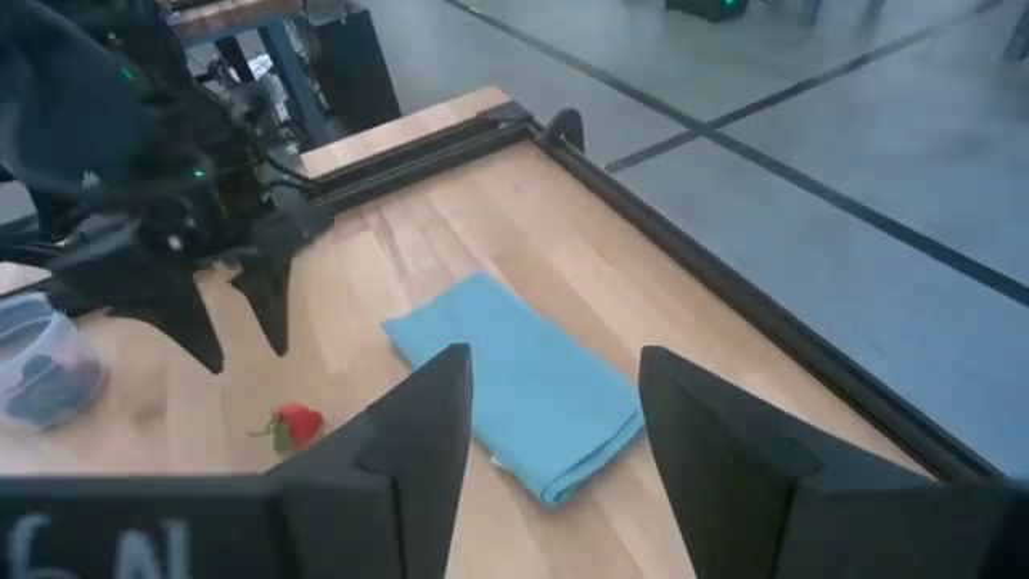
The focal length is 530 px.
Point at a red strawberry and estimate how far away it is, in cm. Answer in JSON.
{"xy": [295, 423], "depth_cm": 41.6}
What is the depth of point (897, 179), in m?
1.750
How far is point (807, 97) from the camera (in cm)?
220.6
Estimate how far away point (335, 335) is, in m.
0.501
